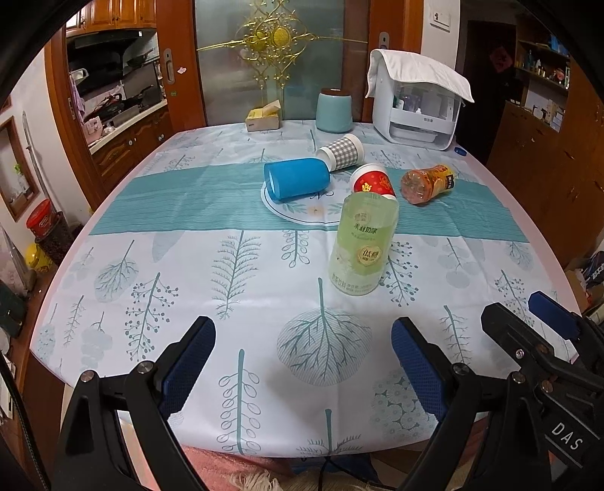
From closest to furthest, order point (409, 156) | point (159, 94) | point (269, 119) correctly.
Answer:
point (409, 156)
point (269, 119)
point (159, 94)

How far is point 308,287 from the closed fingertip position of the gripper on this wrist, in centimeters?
14.5

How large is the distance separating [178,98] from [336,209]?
0.790m

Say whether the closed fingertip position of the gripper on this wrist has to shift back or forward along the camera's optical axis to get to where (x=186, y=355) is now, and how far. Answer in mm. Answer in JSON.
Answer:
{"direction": "back", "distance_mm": 51}

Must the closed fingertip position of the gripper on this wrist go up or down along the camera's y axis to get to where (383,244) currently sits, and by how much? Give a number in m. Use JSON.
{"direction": "up", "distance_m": 0.046}

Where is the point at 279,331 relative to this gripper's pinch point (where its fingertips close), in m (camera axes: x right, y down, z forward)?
(-0.022, 0.045, 0.108)

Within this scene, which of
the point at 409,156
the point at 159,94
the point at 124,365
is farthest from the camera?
the point at 159,94

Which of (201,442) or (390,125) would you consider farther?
(390,125)

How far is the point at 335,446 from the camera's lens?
15.8cm

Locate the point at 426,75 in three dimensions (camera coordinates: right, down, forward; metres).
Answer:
(0.331, -0.477, 0.405)

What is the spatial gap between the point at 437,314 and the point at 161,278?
0.366 meters

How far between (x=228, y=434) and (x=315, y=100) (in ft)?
3.042

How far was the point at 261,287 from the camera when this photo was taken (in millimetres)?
275

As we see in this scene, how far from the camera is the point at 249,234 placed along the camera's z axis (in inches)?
13.24

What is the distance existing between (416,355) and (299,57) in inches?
34.63

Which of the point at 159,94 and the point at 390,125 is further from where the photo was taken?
the point at 159,94

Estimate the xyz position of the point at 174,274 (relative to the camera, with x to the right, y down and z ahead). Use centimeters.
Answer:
(-17.3, 2.4, 28.7)

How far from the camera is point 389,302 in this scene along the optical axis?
0.261 meters

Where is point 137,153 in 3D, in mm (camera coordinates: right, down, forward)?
(-1193, -751, 1267)

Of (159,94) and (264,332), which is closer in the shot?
(264,332)

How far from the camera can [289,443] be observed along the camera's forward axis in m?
0.161

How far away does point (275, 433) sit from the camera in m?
0.168

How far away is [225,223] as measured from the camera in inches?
13.90

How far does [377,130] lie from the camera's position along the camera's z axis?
0.681 m

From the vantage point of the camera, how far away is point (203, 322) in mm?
101

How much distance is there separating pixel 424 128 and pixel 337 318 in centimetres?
61.7

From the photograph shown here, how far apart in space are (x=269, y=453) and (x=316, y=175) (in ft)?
1.256
